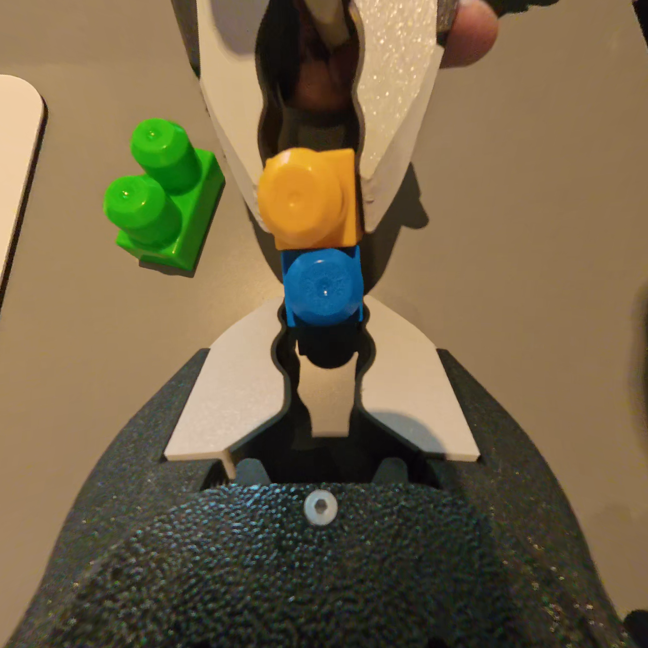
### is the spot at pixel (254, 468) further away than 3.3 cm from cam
Yes.

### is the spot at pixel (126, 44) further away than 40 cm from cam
No.

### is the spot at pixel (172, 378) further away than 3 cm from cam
Yes.

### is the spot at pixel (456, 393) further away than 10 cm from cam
No.

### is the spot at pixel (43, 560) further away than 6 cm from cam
Yes.

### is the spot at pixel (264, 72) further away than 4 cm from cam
Yes.

